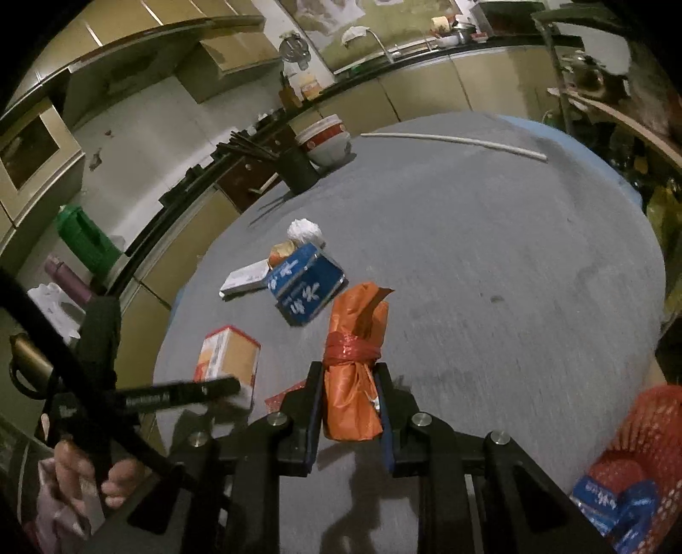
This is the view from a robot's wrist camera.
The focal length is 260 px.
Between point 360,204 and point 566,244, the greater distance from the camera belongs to point 360,204.
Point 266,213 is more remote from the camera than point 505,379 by 44.4 cm.
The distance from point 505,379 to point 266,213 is 59.0 cm.
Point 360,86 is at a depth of 112.7 cm.
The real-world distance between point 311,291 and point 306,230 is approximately 10.8 cm.
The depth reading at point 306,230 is 33.0 cm.
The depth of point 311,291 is 26.0 cm.
